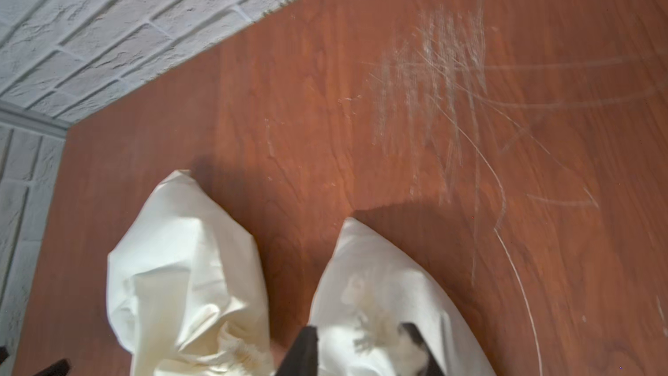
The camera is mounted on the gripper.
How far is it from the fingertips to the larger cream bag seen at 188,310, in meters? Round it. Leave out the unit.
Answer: 0.21
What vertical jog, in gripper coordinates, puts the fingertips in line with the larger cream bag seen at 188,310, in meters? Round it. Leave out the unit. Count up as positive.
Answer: -0.11
